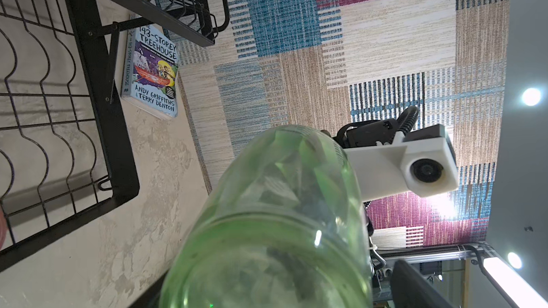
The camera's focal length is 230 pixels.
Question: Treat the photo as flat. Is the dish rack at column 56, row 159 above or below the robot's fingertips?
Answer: In the photo, the dish rack at column 56, row 159 is above the robot's fingertips.

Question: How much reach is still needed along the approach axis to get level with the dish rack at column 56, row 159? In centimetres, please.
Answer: 21.7 cm or so.

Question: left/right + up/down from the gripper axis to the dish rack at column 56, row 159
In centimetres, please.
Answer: Move the gripper 33.7 cm left and 8.0 cm down.

